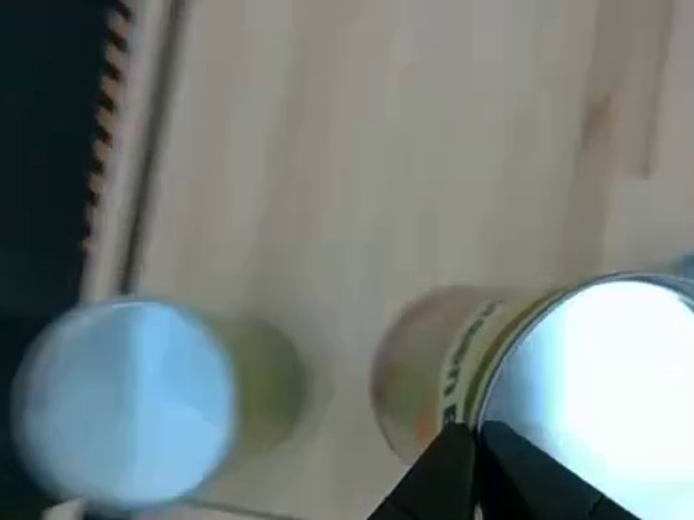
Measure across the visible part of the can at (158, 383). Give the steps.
Actual span ≈ 6.2 cm
Endpoints: (158, 301), (158, 505)
Apparent span = 505 - 301 = 204 px
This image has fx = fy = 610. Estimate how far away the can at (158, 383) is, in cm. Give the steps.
Distance = focal length * actual span / apparent span = 610 * 6.2 / 204 = 18.5 cm
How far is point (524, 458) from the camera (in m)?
0.09
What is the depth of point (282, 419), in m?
0.29
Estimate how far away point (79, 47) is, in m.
0.34
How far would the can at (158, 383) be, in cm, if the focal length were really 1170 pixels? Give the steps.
Distance = focal length * actual span / apparent span = 1170 * 6.2 / 204 = 35.6 cm
